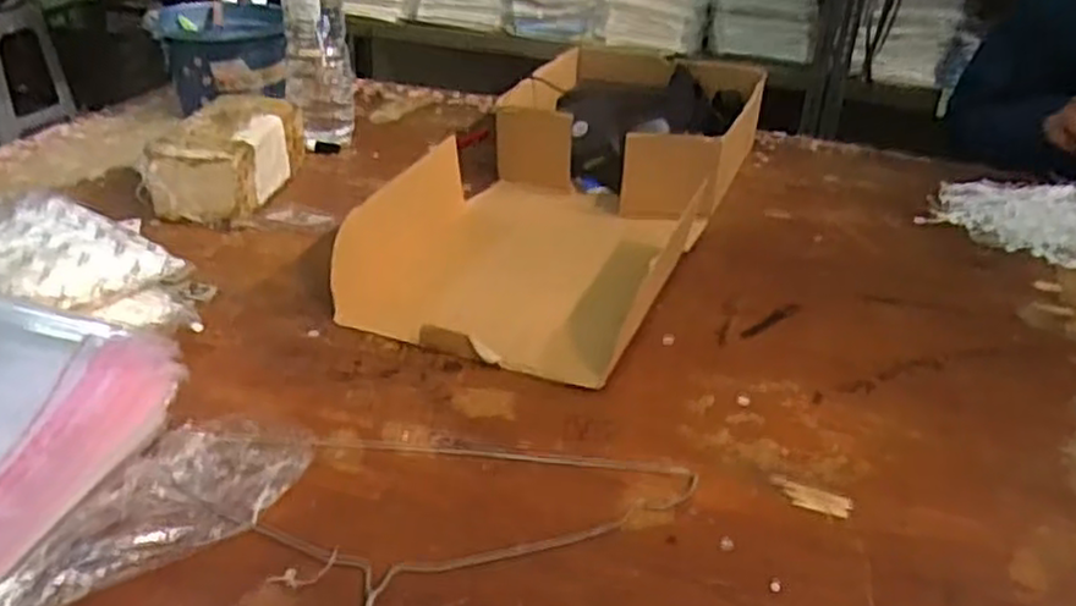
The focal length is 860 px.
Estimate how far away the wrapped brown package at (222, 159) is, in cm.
94.8
